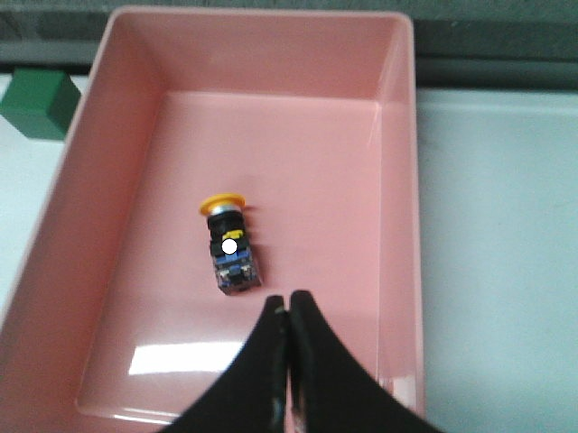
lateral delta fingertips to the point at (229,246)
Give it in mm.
For the point at (229,246): 45 millimetres left.

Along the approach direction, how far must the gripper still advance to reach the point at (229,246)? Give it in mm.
Roughly 203 millimetres ahead of the tips.

